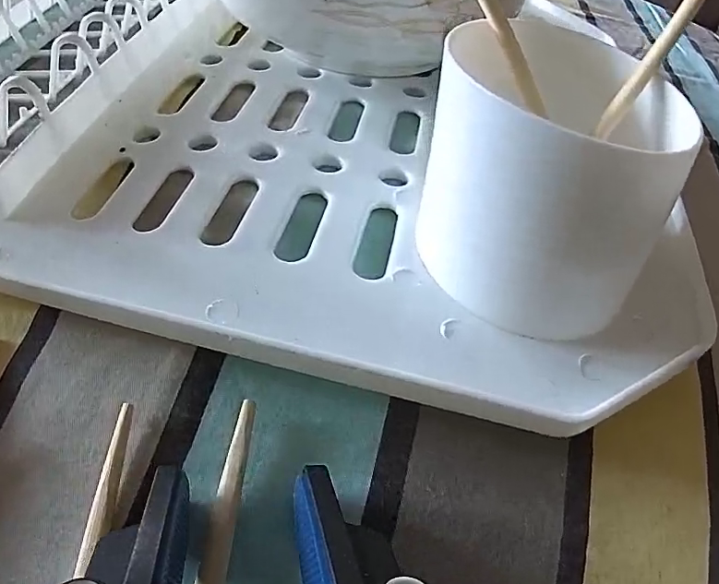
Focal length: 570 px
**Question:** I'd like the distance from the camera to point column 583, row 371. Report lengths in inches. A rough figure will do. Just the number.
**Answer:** 5

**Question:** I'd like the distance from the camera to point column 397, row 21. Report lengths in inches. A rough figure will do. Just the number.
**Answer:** 7

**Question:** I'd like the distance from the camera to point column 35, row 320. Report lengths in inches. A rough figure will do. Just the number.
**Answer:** 6

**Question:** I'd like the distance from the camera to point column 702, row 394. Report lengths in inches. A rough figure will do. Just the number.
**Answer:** 6

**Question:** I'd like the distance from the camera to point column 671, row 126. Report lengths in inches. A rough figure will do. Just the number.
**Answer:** 5

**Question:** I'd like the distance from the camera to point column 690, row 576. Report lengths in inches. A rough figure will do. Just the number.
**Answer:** 5

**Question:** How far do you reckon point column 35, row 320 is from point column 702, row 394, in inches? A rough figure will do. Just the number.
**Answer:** 8

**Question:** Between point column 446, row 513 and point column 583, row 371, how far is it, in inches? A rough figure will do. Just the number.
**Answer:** 2

